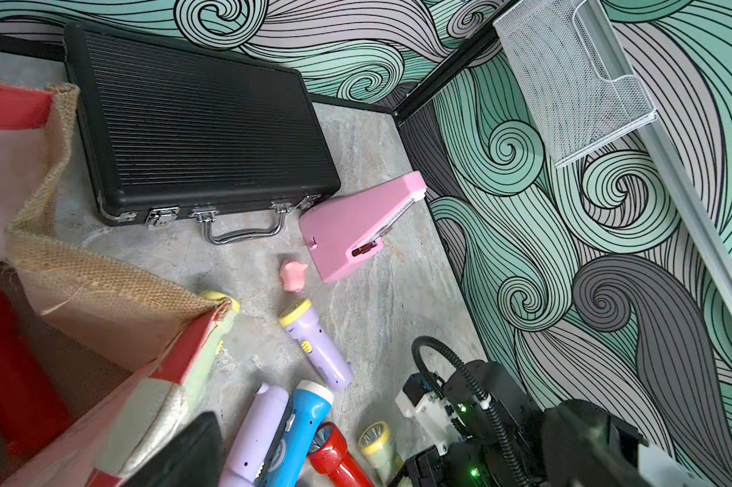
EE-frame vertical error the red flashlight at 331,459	down: 33 centimetres
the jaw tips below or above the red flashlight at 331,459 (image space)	above
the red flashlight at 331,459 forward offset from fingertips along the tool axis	19 centimetres
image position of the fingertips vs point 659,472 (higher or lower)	higher
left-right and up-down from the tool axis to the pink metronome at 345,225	left: 5 centimetres and down: 14 centimetres
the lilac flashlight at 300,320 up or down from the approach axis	down
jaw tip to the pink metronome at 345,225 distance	41 centimetres
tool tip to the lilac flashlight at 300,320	37 centimetres
